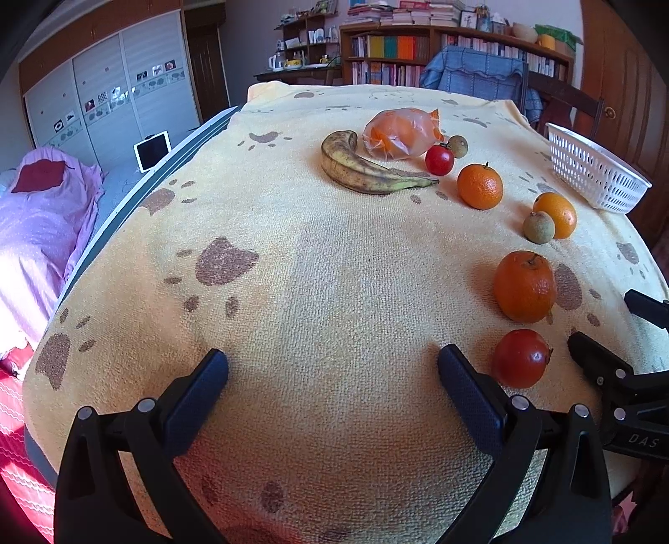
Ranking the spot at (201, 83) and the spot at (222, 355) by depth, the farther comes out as the spot at (201, 83).
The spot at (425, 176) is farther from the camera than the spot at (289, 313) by 82 mm.
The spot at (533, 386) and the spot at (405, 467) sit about 74 mm from each other.
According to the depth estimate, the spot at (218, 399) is 95 mm from the camera.
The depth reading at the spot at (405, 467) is 74 mm.
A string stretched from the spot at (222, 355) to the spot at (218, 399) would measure 20 mm.
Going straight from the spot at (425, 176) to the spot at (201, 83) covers 5561 mm.
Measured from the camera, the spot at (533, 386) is 88 mm away.
